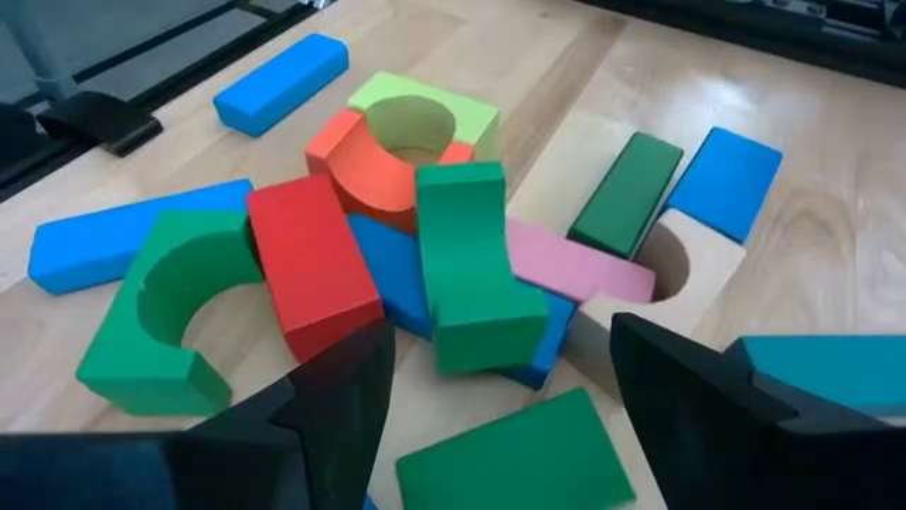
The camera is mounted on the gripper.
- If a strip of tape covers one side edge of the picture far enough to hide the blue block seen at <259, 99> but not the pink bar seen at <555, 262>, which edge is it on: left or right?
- left
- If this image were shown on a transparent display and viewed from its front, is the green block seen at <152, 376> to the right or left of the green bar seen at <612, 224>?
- left
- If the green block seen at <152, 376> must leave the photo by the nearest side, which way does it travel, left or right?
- left
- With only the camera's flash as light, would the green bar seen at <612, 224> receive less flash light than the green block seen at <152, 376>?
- yes
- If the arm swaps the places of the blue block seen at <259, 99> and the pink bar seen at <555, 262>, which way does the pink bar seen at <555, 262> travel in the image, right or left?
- left
